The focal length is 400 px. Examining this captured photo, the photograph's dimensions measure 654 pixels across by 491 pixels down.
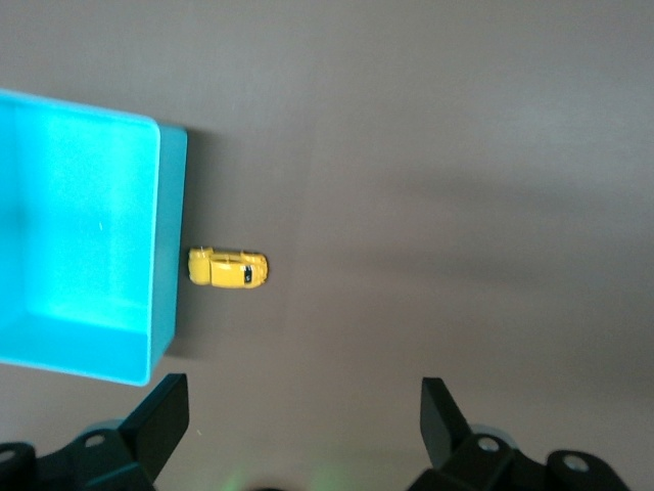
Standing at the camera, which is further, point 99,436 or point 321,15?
point 321,15

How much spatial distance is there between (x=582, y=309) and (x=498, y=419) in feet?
0.689

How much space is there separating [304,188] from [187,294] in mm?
227

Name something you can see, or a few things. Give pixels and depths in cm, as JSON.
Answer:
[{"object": "car", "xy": [229, 270], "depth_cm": 51.8}]

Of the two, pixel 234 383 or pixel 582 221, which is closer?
pixel 582 221

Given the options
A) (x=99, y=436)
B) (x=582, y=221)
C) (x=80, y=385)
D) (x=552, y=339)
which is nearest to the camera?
(x=99, y=436)

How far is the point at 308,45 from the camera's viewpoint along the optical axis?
0.463 metres

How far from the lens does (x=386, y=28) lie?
454 millimetres

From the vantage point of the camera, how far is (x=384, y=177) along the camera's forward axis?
19.87 inches

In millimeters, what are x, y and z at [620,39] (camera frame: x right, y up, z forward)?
(331, 240, 449)

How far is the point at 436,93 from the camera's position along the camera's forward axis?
47.3 centimetres

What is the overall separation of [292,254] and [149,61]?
0.294 m

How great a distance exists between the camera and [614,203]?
50.3 cm

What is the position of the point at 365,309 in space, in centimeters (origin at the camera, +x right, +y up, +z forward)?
(4.9, -8.4, 55.9)

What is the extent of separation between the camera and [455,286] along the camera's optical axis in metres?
0.544

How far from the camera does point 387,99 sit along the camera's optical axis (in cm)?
47.7

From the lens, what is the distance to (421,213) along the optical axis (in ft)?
1.694

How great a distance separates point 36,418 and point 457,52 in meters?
0.821
